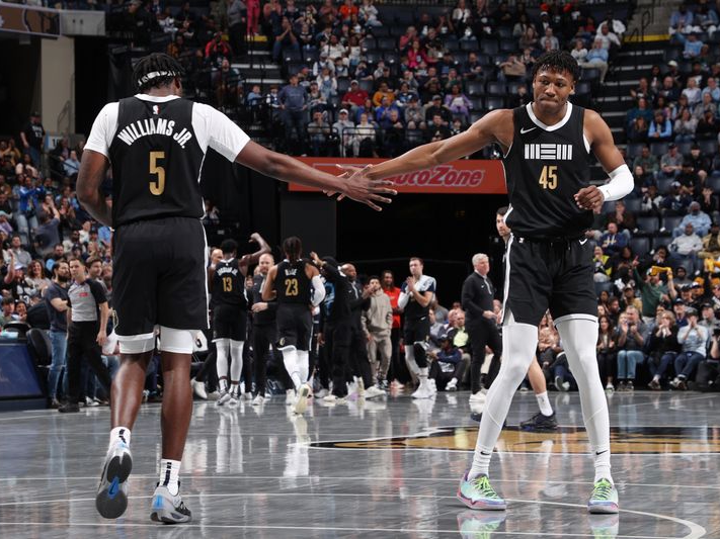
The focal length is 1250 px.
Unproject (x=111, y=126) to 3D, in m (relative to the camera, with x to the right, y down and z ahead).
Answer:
(-1.23, -0.71, 6.18)

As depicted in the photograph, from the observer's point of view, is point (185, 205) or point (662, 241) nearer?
point (185, 205)

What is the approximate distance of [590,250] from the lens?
272 inches

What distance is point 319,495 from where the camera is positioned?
705 cm

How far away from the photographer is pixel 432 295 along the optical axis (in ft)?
64.1

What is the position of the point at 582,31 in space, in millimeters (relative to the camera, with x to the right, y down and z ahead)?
(5579, -5960, 31352)

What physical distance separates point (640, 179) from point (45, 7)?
15.2 meters

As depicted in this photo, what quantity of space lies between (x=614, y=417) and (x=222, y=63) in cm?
1691

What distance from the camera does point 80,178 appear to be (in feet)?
20.3

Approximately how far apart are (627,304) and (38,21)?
54.8 feet

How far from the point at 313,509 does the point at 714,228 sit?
18525 millimetres

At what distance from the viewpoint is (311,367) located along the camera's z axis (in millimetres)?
19198

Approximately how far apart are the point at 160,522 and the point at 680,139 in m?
22.7

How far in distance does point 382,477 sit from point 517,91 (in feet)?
70.9

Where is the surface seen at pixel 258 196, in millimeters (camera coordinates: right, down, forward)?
(-2198, -1583, 27126)

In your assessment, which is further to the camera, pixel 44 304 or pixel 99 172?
pixel 44 304

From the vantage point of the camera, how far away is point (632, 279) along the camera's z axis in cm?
2311

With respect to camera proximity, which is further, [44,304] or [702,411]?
[44,304]

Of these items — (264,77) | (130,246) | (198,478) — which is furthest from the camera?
(264,77)

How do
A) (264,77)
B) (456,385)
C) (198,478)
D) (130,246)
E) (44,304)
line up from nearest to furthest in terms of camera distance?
1. (130,246)
2. (198,478)
3. (44,304)
4. (456,385)
5. (264,77)

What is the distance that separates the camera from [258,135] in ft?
89.6

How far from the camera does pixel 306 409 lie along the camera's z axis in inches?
609

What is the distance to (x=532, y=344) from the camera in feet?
22.1
